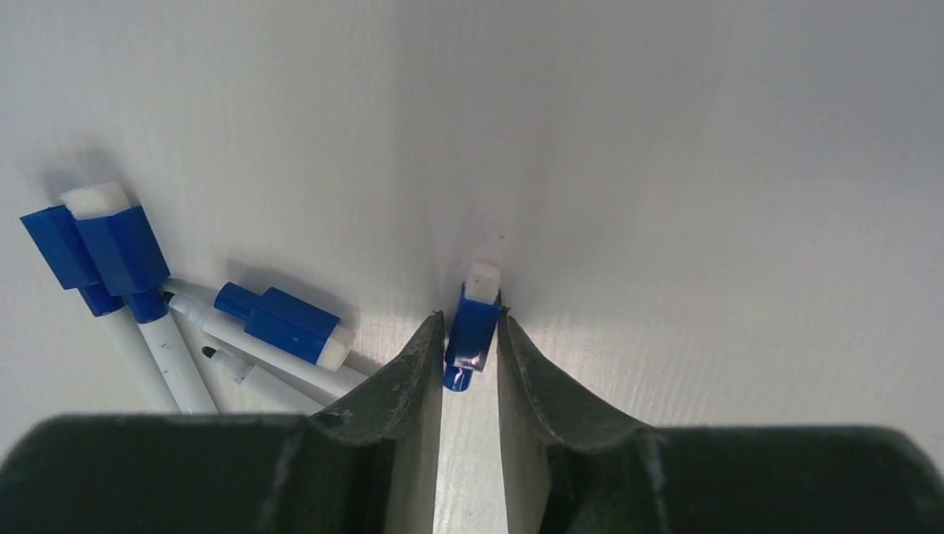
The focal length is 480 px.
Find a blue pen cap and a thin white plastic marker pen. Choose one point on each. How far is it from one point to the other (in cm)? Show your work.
Blue pen cap: at (50, 223), depth ≈ 13.1 cm
Thin white plastic marker pen: at (112, 225), depth ≈ 13.2 cm
Gap across the image ≈ 1.6 cm
Depth gap = 13.2 - 13.1 = 0.1 cm
Distance = √(gap across the image² + depth gap²) = √(1.6² + 0.1²) = 1.6 cm
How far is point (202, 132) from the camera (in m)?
0.132
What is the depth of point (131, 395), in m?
0.167
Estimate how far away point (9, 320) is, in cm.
15.7
